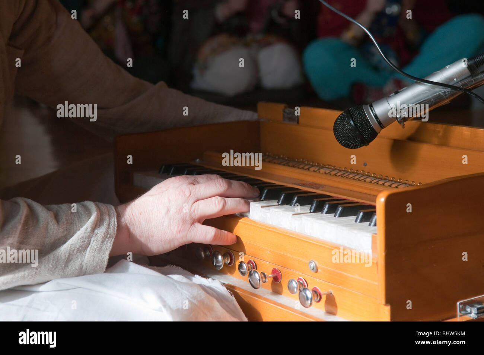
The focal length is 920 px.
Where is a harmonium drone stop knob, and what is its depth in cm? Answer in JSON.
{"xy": [263, 277], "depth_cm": 107.4}
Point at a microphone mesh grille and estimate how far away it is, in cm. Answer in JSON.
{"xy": [350, 130], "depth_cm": 111.2}
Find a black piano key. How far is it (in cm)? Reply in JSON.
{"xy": [306, 198], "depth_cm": 106.5}
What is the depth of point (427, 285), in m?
0.938
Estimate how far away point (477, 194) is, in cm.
95.0
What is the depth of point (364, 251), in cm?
93.3
